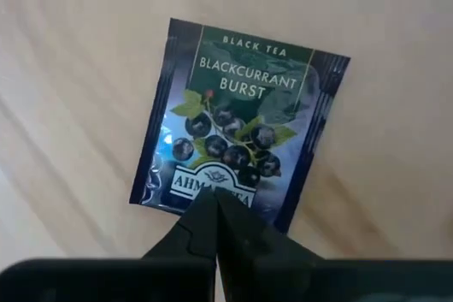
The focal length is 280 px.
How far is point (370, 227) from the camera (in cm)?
9.1
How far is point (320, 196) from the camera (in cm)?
9.3
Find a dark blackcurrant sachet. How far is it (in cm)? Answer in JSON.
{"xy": [247, 85], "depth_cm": 9.4}
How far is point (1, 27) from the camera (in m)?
0.109
